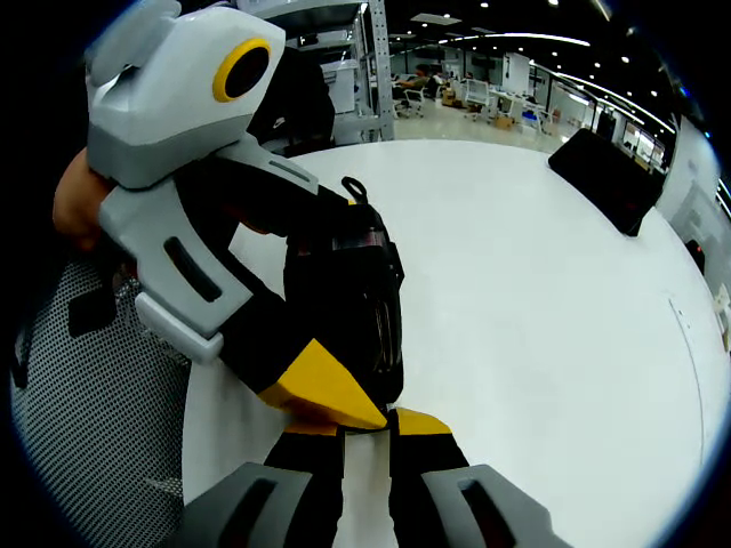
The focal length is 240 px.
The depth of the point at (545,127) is 100 in.
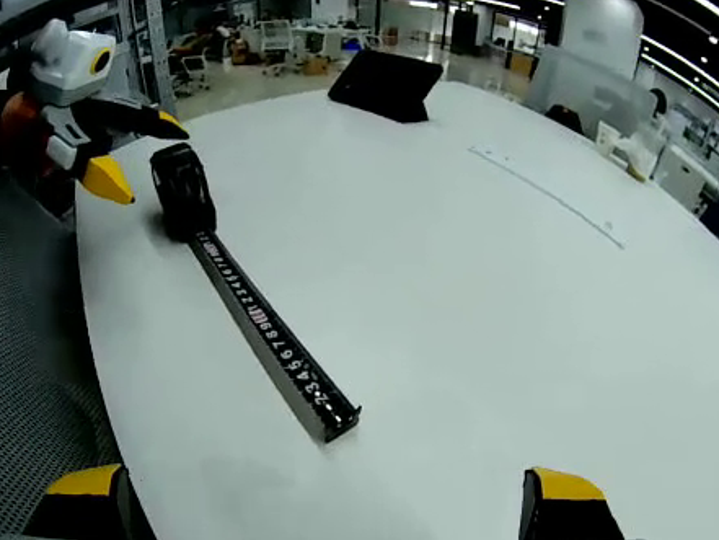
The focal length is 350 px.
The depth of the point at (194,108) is 105 in.
